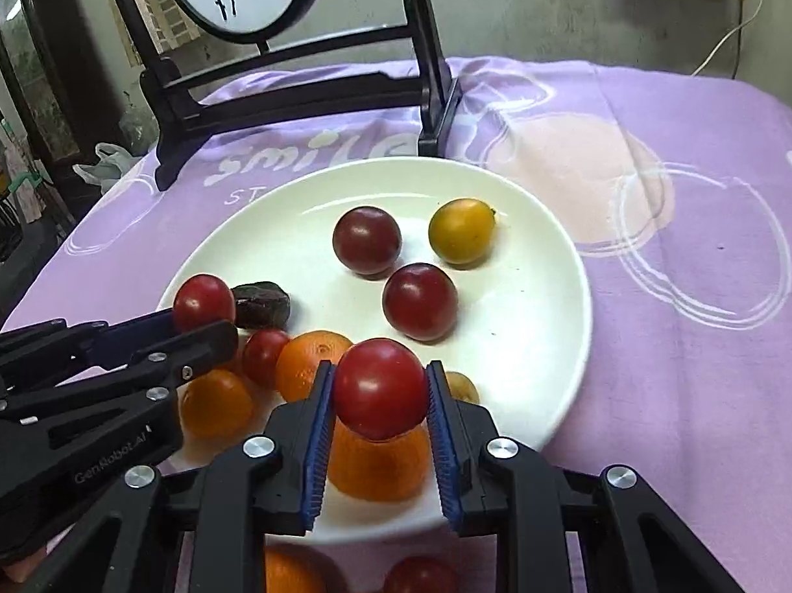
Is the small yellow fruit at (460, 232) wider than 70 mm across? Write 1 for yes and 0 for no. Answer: 0
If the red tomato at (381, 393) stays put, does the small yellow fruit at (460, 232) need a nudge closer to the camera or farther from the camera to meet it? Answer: closer
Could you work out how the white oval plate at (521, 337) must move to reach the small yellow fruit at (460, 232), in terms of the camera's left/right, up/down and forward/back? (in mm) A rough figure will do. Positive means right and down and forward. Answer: (-27, -56, 27)
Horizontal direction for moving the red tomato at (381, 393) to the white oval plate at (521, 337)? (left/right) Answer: right
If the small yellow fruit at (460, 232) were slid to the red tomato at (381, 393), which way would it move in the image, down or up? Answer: down
